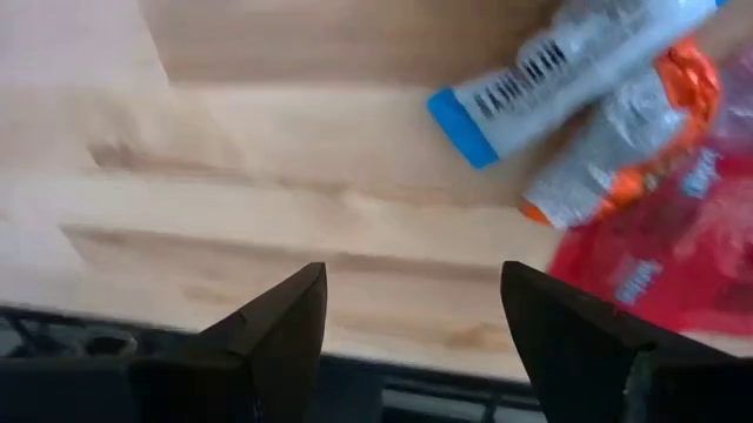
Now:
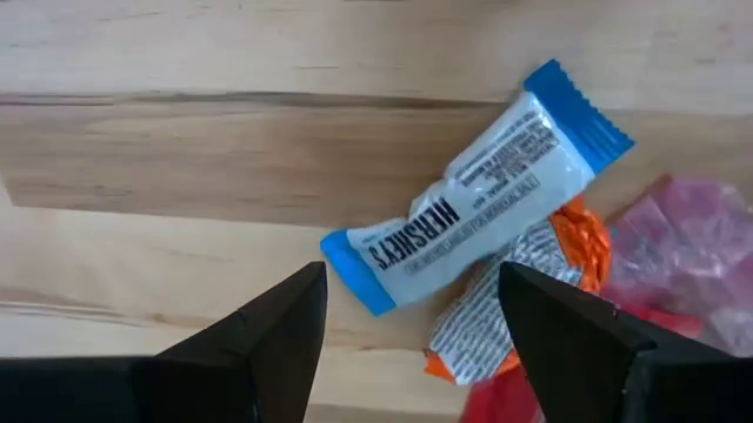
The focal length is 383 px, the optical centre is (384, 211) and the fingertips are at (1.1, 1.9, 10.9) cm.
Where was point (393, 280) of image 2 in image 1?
[497, 131]
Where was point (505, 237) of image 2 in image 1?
[613, 79]
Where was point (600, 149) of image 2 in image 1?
out of view
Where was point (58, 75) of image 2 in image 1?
out of view
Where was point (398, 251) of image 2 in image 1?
[505, 101]
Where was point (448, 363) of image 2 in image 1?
[545, 211]
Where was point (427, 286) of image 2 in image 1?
[532, 133]
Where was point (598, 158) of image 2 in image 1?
out of view
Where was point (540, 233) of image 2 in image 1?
[647, 76]
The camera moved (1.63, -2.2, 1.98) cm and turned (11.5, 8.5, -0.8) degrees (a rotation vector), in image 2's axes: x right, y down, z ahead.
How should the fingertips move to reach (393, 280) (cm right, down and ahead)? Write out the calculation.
In image 1: (497, 131)
Lens distortion: small
Without the rotation = (497, 131) rotated by (-11.5, -8.5, 0.8) degrees = (436, 211)
Parallax in y = 211 − 280 = -69 px
Pixels from centre = 211 − 211 = 0 px
Depth = (focal length × move down − pixels from centre × move ahead) ÷ parallax = (383 × (-2.2) − 0 × 1.98) ÷ (-69) = (-842.6 − 0) ÷ (-69) = -842.6 ÷ (-69) = 12.2 cm
Right of the camera = (x − centre x) × depth ÷ focal length = (393 − 384) × 12.2 ÷ 383 = 0.3 cm
Down from the camera = (y − centre y) × depth ÷ focal length = (280 − 211) × 12.2 ÷ 383 = 2.2 cm
Offset = (right, down, depth) − fingertips = (0.3, 2.2, 12.2) − (1.1, 1.9, 10.9) = (-0.8, 0.3, 1.3) cm
Between the fingers? maybe
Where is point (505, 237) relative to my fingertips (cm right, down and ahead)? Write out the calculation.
In image 1: (613, 79)
Lens distortion: small
Without the rotation = (613, 79) rotated by (-11.5, -8.5, 0.8) degrees = (535, 169)
Parallax in y = 169 − 237 = -68 px
Pixels from centre = 169 − 211 = -42 px
Depth = (focal length × move down − pixels from centre × move ahead) ÷ parallax = (383 × (-2.2) − (-42) × 1.98) ÷ (-68) = (-842.6 − (-83.16)) ÷ (-68) = -759.44 ÷ (-68) = 11.2 cm
Right of the camera = (x − centre x) × depth ÷ focal length = (505 − 384) × 11.2 ÷ 383 = 3.5 cm
Down from the camera = (y − centre y) × depth ÷ focal length = (237 − 211) × 11.2 ÷ 383 = 0.8 cm
Offset = (right, down, depth) − fingertips = (3.5, 0.8, 11.2) − (1.1, 1.9, 10.9) = (2.4, -1.1, 0.3) cm
Between the fingers? maybe
